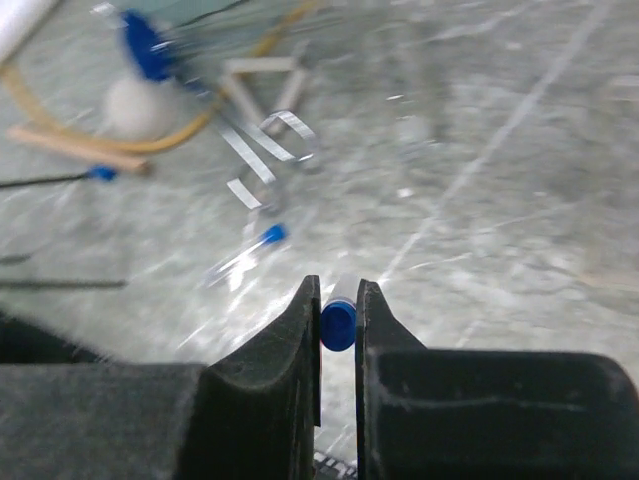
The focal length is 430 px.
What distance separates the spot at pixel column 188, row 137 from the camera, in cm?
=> 38.7
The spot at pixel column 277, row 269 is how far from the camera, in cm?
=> 36.5
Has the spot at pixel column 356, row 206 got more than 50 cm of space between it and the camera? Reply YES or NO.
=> NO
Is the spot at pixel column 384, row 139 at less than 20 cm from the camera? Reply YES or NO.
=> NO
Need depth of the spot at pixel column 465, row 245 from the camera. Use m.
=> 0.314
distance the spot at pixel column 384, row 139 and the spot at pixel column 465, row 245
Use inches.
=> 4.0
